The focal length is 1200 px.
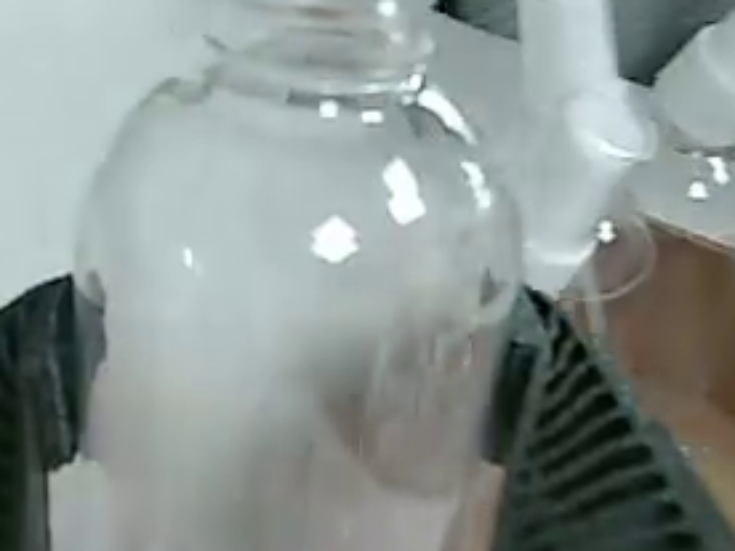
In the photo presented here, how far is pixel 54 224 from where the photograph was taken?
409 mm

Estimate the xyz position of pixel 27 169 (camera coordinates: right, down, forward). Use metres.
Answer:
(-0.124, -0.039, 0.432)

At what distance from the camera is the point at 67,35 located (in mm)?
504

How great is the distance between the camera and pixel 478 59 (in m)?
0.524

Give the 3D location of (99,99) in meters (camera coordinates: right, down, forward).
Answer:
(-0.107, -0.070, 0.471)

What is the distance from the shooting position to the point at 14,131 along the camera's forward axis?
0.449 m

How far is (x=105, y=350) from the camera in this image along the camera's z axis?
0.124 m

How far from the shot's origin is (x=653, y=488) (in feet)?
0.330

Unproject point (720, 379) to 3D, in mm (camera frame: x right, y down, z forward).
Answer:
(101, 29, 358)

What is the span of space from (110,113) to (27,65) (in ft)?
0.160

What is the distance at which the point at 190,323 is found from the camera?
11.9 cm

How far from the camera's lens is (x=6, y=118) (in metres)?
0.454

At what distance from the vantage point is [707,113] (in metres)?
0.266
